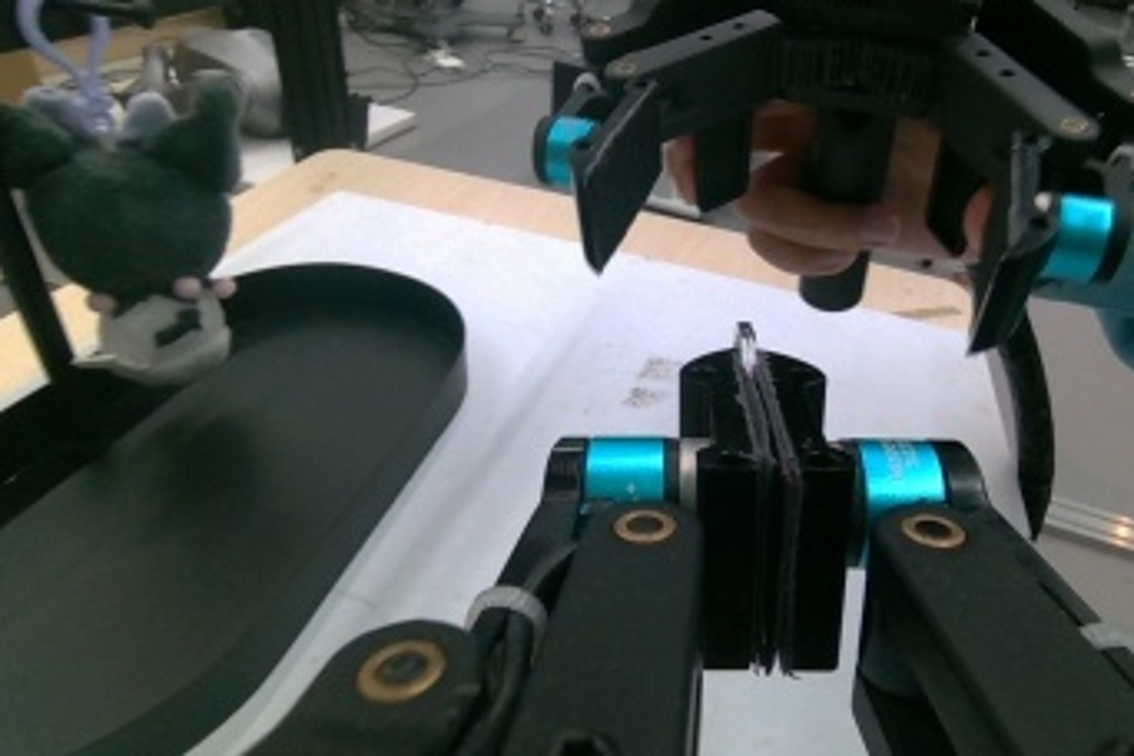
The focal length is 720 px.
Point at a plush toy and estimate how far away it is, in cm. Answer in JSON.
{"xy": [121, 187], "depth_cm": 26.8}
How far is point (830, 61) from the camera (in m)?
0.187
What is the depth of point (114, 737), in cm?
21.0
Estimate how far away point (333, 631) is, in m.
0.272
